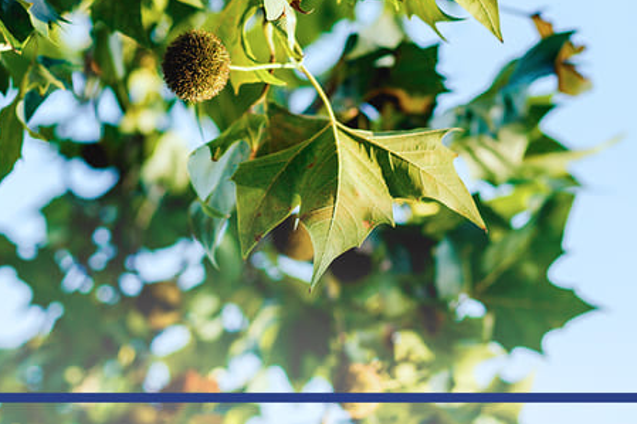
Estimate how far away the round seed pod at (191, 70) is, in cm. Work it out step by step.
Opposite edges: (195, 29), (195, 103)
Physical size ≈ 3.4 cm
Size in the image = 103 − 29 = 74 px
Focal length ≈ 1930 px
Depth = focal length × physical size ÷ size in the image = 1930 × 3.4 ÷ 74 = 88.7 cm
